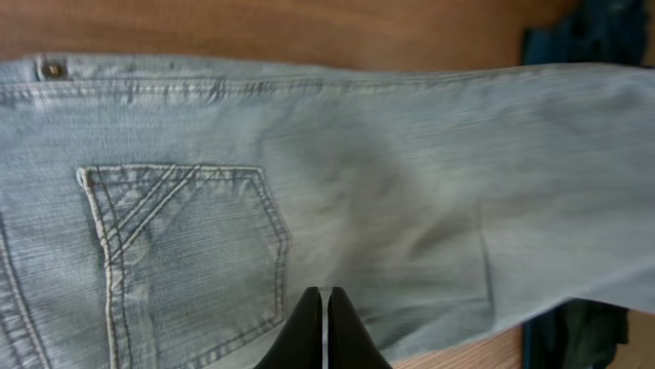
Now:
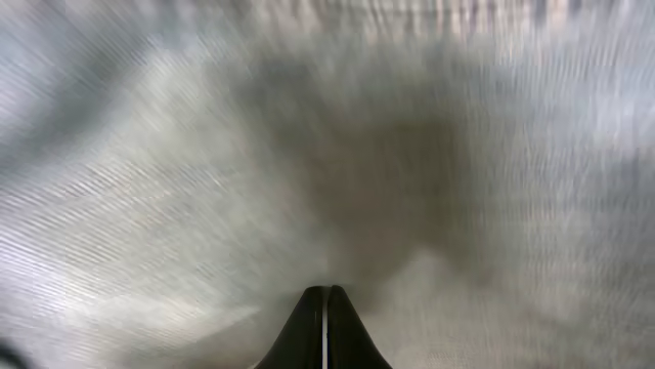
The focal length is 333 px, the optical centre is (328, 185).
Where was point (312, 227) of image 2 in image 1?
[336, 153]
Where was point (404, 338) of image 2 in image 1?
[365, 202]
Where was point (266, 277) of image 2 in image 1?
[320, 170]
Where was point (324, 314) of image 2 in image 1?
on the gripper
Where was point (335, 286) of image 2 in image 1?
on the gripper
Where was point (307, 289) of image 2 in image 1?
on the gripper
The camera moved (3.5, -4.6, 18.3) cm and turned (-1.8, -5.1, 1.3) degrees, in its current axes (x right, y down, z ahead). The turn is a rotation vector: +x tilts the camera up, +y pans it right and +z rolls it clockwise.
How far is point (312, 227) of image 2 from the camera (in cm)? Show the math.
Match in image 1: (336, 153)
Lens distortion: small
With the camera's turn undone = (336, 153) rotated by (1.8, 5.1, -1.3) degrees = (365, 142)
Shift in y = 142 - 227 = -85 px
Pixels from centre = 142 - 185 = -43 px
Depth = (focal length * move down - pixels from centre * move ahead) / shift = (333 * (-4.6) - (-43) * 18.3) / (-85) = (-1531.8 - (-786.9)) / (-85) = -744.9 / (-85) = 8.8 cm
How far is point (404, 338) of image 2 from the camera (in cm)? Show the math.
Match in image 1: (365, 202)
Lens distortion: small
With the camera's turn undone = (365, 202) rotated by (1.8, 5.1, -1.3) degrees = (396, 190)
Shift in y = 190 - 338 = -148 px
Pixels from centre = 190 - 185 = 5 px
Depth = (focal length * move down - pixels from centre * move ahead) / shift = (333 * (-4.6) - 5 * 18.3) / (-148) = (-1531.8 - 91.5) / (-148) = -1623.3 / (-148) = 11.0 cm
